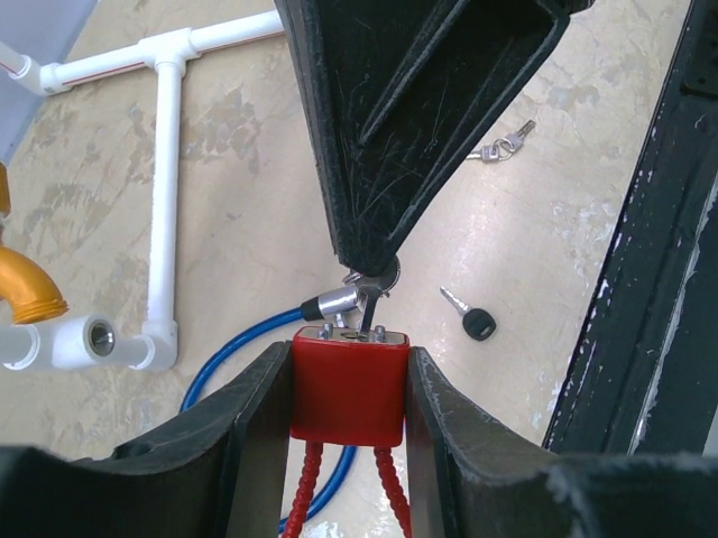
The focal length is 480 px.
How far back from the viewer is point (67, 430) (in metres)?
0.514

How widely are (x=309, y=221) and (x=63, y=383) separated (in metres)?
0.321

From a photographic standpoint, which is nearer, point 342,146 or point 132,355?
point 342,146

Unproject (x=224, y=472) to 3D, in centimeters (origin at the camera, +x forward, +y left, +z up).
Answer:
(7.4, 2.0, -3.1)

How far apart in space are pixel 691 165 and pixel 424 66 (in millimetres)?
419

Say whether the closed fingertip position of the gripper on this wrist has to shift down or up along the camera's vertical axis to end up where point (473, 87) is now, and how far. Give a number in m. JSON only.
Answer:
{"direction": "up", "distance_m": 0.070}

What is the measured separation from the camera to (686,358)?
384mm

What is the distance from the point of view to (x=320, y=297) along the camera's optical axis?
0.456 m

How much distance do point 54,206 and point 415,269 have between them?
44.9 centimetres

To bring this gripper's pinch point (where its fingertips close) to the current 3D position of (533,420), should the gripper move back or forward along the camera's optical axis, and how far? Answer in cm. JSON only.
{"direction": "forward", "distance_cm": 26.0}

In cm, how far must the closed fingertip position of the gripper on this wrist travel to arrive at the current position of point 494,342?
31.2

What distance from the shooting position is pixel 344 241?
0.416 ft

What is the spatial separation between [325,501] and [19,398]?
1.208 ft

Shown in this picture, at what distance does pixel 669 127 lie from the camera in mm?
434

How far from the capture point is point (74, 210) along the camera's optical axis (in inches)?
22.98

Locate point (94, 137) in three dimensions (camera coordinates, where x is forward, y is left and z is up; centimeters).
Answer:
(60.3, 32.6, 16.3)

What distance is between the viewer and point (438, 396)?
0.318ft

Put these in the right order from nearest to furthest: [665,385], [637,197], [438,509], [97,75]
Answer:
[438,509] < [665,385] < [637,197] < [97,75]

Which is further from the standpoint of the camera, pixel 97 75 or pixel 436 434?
pixel 97 75

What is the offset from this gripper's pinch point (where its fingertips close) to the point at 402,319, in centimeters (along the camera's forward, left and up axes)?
(30.8, -4.4, -2.3)

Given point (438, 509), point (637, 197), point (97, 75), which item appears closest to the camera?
point (438, 509)

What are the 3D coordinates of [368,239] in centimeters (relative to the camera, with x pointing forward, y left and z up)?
(12.7, -0.3, 0.8)

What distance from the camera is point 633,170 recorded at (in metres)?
0.437

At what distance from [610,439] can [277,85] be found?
0.491 meters

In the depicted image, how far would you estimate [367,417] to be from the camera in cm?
13.2

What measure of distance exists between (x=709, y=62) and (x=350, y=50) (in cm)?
47.9

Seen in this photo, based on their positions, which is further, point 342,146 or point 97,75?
point 97,75
